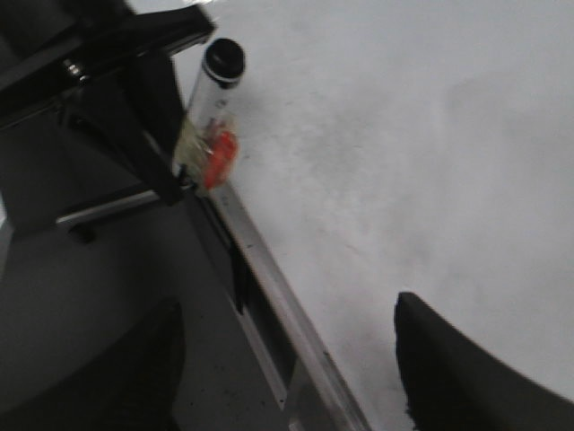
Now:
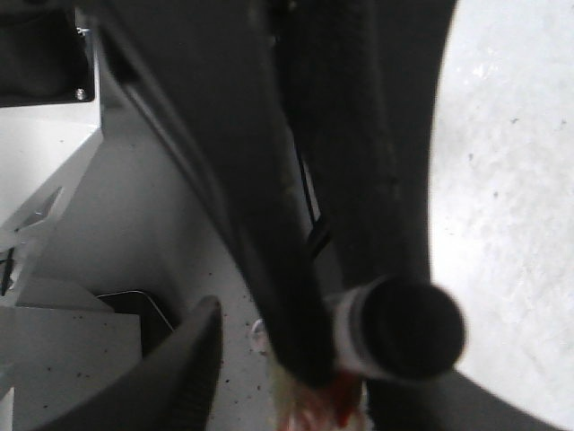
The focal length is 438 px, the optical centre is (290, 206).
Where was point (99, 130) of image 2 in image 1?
[6, 224]
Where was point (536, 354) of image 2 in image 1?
[347, 245]
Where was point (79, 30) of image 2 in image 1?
out of view
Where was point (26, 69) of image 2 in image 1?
out of view
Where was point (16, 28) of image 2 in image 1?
out of view
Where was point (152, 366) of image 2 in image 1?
on the gripper
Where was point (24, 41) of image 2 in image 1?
out of view
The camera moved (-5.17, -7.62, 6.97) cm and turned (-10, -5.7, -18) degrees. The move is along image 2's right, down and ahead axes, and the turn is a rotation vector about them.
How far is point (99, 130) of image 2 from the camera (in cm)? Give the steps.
Same point in image 1: (6, 224)
Lens distortion: small
Without the rotation = (6, 224) rotated by (10, 5.7, 18) degrees = (77, 70)
Parallax in y = 70 - 130 = -60 px
Pixels from centre = 70 - 206 = -136 px
Depth = (focal length * move down - pixels from centre * move ahead) / parallax = (438 * (-7.62) - (-136) * 6.97) / (-60) = (-3337.56 - (-947.92)) / (-60) = -2389.64 / (-60) = 39.8 cm
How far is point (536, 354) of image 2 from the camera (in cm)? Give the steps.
Same point in image 1: (347, 245)
Lens distortion: small
Without the rotation = (347, 245) rotated by (10, 5.7, 18) degrees = (388, 192)
Parallax in y = 192 - 354 = -162 px
Pixels from centre = 192 - 206 = -14 px
Depth = (focal length * move down - pixels from centre * move ahead) / parallax = (438 * (-7.62) - (-14) * 6.97) / (-162) = (-3337.56 - (-97.58)) / (-162) = -3239.98 / (-162) = 20.0 cm
